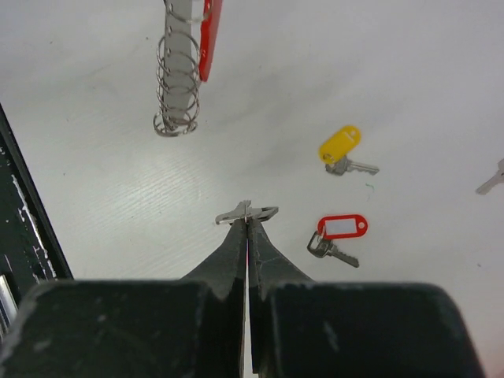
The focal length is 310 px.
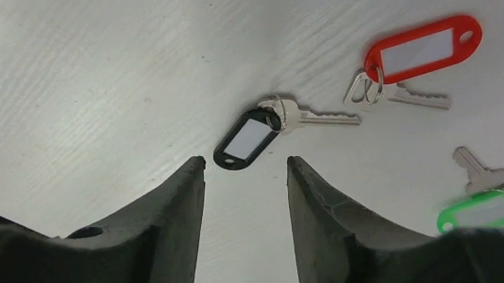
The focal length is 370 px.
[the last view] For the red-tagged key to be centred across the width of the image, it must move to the left.
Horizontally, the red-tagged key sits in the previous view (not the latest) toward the right.
